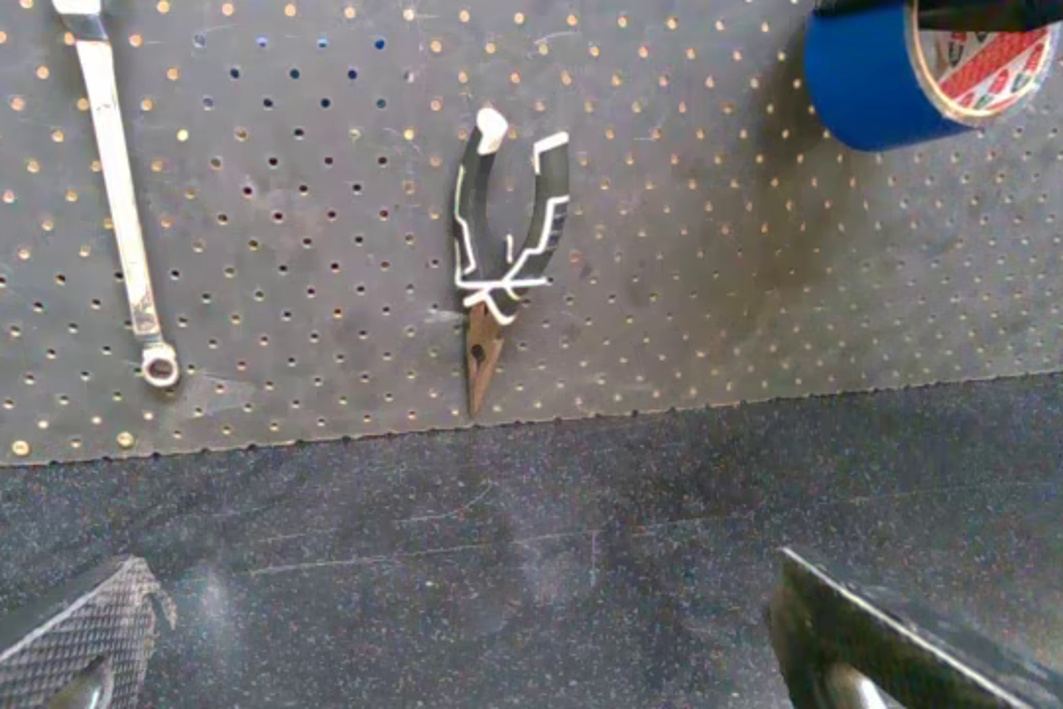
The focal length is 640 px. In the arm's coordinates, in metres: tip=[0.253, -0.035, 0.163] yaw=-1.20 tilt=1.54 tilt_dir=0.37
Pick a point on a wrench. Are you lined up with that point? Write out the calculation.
Wrench: pixel (115, 178)
Spot straight below the gripper: below the picture
Error right in the picture: about -0.160 m
Error up in the picture: about 0.206 m
Picture right, in the arm's axes = (cos(yaw), sin(yaw)) = (cos(-1.20), sin(-1.20)) = (0.362, -0.932)
Picture up, in the arm's axes = (-sin(yaw), cos(yaw)) = (0.932, 0.362)
Move = error right * picture right + error up * picture up = -0.160 * (0.362, -0.932) + 0.206 * (0.932, 0.362) = (0.134, 0.224) m
New position = tip + move = (0.253, -0.035) + (0.134, 0.224) = (0.387, 0.189) m
Distance to move = sqrt(0.134^2 + 0.224^2) = 0.261 m
Lined up (within 0.02 m)? 0.261 >= 0.02, so no
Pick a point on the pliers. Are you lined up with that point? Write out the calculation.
Pliers: pixel (473, 205)
Spot straight below the gripper: below the picture
Error right in the picture: about -0.002 m
Error up in the picture: about 0.250 m
Picture right, in the arm's axes = (cos(yaw), sin(yaw)) = (cos(-1.20), sin(-1.20)) = (0.362, -0.932)
Picture up, in the arm's axes = (-sin(yaw), cos(yaw)) = (0.932, 0.362)
Move = error right * picture right + error up * picture up = -0.002 * (0.362, -0.932) + 0.250 * (0.932, 0.362) = (0.232, 0.092) m
New position = tip + move = (0.253, -0.035) + (0.232, 0.092) = (0.485, 0.057) m
Distance to move = sqrt(0.232^2 + 0.092^2) = 0.250 m
Lined up (within 0.02 m)? 0.250 >= 0.02, so no
